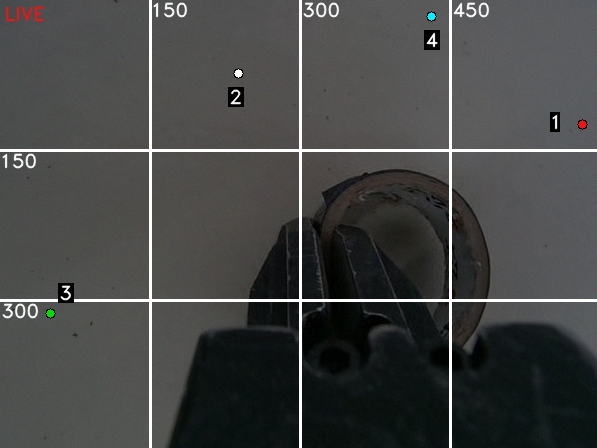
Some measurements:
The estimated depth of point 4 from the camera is 13 centimeters.
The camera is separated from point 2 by 12 centimeters.
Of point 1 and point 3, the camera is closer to point 3.
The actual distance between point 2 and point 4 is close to 7 centimeters.
